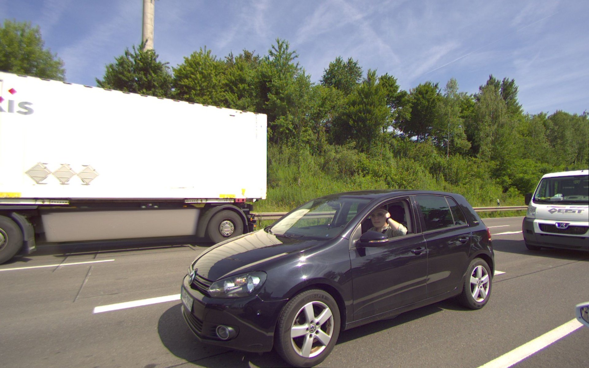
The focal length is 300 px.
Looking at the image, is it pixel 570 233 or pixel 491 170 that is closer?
pixel 570 233

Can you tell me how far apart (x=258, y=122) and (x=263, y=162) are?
123 centimetres

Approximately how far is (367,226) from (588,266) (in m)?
5.35

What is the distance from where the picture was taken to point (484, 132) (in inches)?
1691

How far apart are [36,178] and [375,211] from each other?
7466 millimetres

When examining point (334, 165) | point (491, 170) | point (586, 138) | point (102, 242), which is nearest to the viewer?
point (102, 242)

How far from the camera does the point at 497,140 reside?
3908 cm

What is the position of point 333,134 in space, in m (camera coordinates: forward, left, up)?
(34.34, -4.21, 5.62)

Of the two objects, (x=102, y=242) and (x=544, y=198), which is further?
(x=102, y=242)

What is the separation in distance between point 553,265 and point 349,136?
31245 mm

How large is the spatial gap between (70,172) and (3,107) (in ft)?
5.75

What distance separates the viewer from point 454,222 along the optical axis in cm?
381

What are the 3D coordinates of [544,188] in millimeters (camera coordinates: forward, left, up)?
(9159, -7515, -62)

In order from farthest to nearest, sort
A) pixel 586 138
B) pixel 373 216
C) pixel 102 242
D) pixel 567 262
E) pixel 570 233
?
pixel 586 138 → pixel 102 242 → pixel 570 233 → pixel 567 262 → pixel 373 216

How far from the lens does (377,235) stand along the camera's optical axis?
3.57 metres

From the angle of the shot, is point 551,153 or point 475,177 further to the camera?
point 551,153

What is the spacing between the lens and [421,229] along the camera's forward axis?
11.4 feet

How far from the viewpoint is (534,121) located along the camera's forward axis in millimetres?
49633

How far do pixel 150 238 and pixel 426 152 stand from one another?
34.7 m

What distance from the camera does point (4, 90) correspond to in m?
6.50

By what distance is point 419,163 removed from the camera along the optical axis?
36403mm

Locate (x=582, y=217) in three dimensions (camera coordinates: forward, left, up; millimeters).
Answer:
(6996, -6624, -701)

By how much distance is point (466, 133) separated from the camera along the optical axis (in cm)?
4488
